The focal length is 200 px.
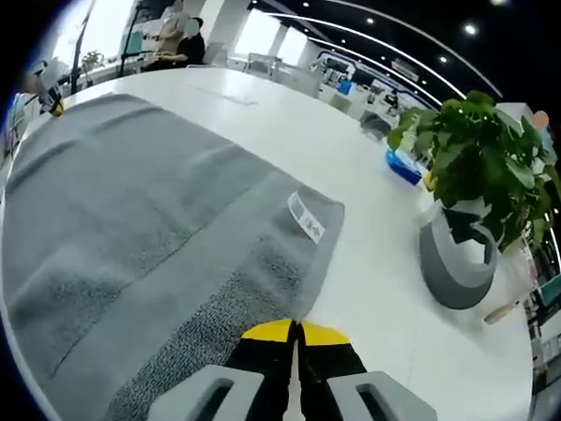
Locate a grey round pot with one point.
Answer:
[461, 257]

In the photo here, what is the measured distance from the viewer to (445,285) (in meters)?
0.164

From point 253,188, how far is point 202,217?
0.206 ft

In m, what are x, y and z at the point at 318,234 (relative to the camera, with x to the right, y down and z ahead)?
(0.035, 0.022, 0.180)

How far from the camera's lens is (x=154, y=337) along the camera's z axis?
77mm

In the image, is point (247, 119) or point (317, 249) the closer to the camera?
point (317, 249)

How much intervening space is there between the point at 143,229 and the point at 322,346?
0.139 metres

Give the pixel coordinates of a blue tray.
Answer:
(403, 166)

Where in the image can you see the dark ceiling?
(398, 32)

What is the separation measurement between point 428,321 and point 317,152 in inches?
11.69

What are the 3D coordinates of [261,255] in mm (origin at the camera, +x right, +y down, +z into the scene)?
(-14, 33, 143)

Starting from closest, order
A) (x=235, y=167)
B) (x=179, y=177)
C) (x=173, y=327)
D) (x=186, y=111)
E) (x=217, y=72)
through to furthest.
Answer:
(x=173, y=327)
(x=179, y=177)
(x=235, y=167)
(x=186, y=111)
(x=217, y=72)

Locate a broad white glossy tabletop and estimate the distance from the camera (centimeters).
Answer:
[295, 130], 36.1 centimeters

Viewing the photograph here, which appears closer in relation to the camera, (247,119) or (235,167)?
(235,167)

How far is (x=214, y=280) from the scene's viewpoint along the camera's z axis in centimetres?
11.7

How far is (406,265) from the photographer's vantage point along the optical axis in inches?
7.84

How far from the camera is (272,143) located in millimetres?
284

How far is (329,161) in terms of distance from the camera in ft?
1.022

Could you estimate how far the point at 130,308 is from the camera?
0.082 meters

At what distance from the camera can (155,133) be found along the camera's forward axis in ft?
0.696

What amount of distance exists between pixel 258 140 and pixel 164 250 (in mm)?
211
